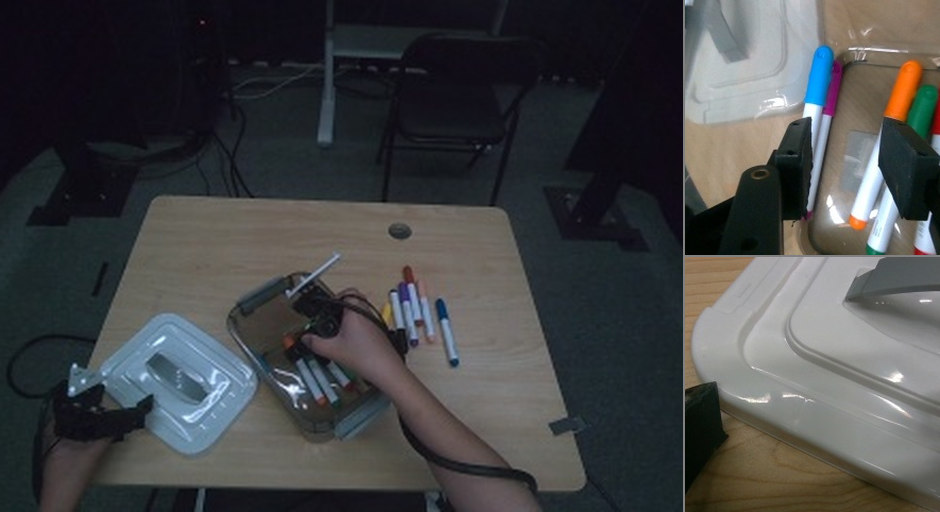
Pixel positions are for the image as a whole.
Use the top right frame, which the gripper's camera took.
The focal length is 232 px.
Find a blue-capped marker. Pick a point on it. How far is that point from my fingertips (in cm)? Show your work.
Where the fingertips would meet: at (842, 140), depth ≈ 11.2 cm
Blue-capped marker: at (819, 74), depth ≈ 17.6 cm
Ahead = object depth − fingertip depth = 17.6 − 11.2 = 6.4 cm
Right of the fingertips ≈ -1.2 cm
Down from the fingertips ≈ -4.6 cm
Straight-line distance = √(ahead² + right² + down²) = √(6.4² + (-1.2)² + (-4.6)²) = 8.0 cm
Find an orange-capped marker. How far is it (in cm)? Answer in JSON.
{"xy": [896, 98], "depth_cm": 17.3}
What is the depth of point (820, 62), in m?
0.177
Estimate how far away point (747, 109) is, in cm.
22.8
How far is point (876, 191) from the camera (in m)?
0.174
